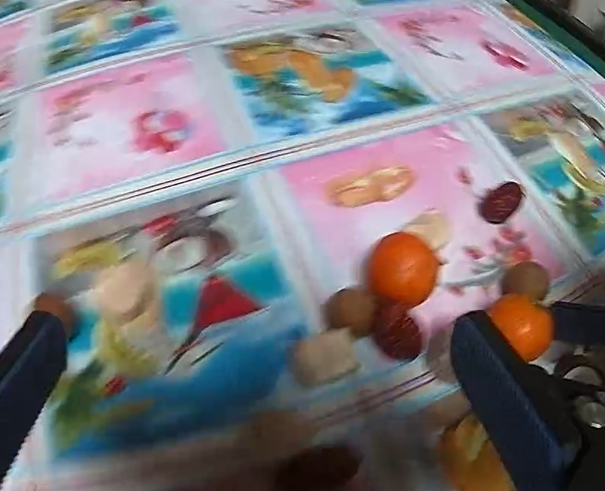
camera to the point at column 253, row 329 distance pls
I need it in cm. Roughly 20.1 centimetres from the viewpoint.
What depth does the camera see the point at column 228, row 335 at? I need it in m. The camera is 0.198 metres from the point at column 228, row 335.
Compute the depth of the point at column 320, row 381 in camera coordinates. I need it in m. 0.168 metres, roughly.
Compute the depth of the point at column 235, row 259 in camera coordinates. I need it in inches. 8.7 inches from the camera.
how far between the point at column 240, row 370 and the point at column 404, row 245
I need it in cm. Best guess: 8.6 centimetres.
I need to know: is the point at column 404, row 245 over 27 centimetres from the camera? No.
